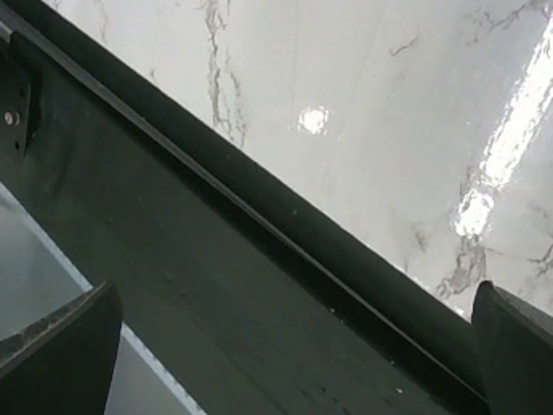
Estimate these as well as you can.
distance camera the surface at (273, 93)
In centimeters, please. It's roughly 28.0 cm from the lens.
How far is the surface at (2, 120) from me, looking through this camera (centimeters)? Its depth is about 45.4 cm.
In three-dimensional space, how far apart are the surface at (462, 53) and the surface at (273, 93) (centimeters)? 9.3 cm or so.
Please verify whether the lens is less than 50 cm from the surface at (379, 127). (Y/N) Y
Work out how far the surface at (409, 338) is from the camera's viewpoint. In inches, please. Roughly 10.1 in.
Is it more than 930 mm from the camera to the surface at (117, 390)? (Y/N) N
